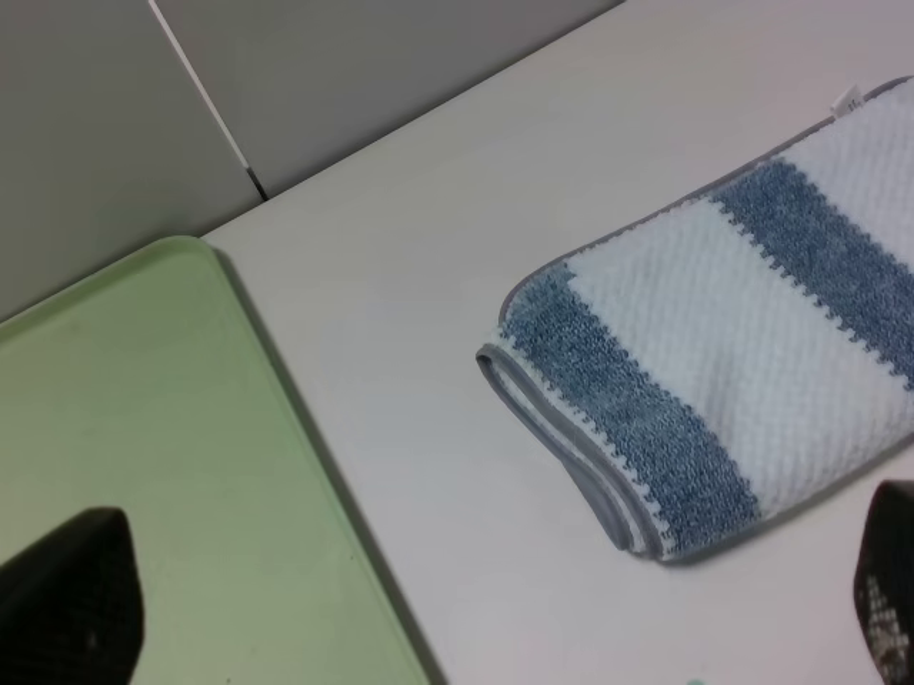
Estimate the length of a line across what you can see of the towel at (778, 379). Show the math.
Actual size ≈ 16.9 cm
Opposite edges: (684, 200), (834, 484)
Size in pixels = √((834 − 684)² + (484 − 200)²) = 321 px
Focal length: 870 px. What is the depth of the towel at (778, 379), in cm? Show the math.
Distance = focal length × actual size ÷ size in pixels = 870 × 16.9 ÷ 321 = 45.8 cm
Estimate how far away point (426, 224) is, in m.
0.591
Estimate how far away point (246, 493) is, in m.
0.498
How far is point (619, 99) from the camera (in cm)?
61.4
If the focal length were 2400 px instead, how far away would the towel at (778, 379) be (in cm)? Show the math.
Distance = focal length × actual size ÷ size in pixels = 2400 × 16.9 ÷ 321 = 126.4 cm
